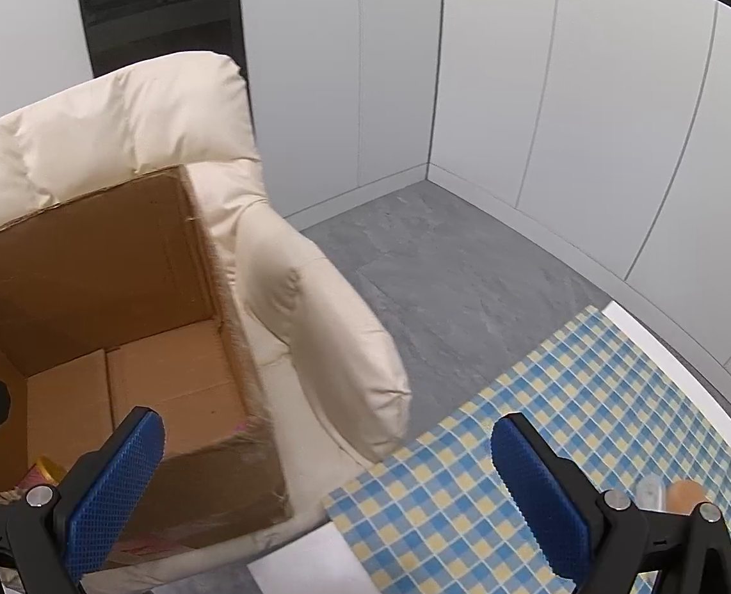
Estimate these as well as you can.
the camera and pixel (370, 561) less than 40 centimetres apart? Answer yes or no. yes
the camera and pixel (161, 16) less than 30 centimetres apart? Answer yes or no. no
the camera and pixel (346, 41) less than 200 centimetres apart? Answer yes or no. yes
the camera and pixel (404, 142) less than 88 centimetres apart? Answer yes or no. no
the camera and pixel (145, 476) less than 16 centimetres apart? Answer yes or no. yes
